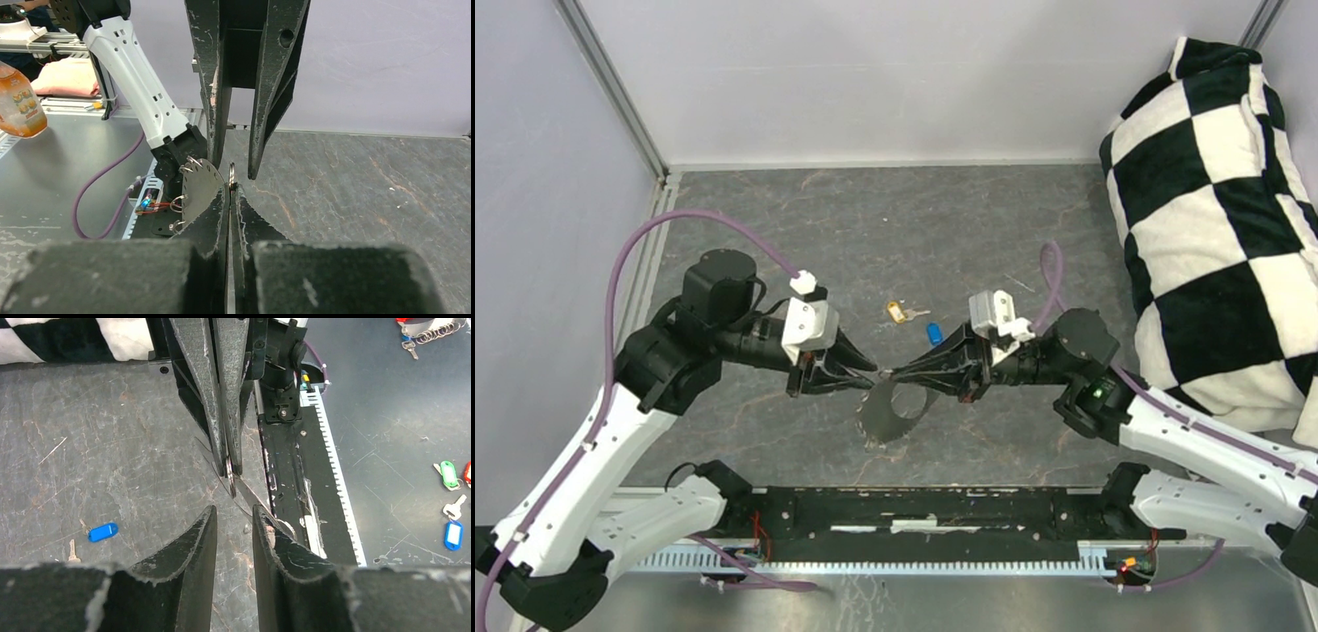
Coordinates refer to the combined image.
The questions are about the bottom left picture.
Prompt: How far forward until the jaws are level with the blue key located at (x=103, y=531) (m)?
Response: approximately 0.140 m

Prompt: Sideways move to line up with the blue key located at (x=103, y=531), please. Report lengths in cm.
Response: 21.4 cm to the left

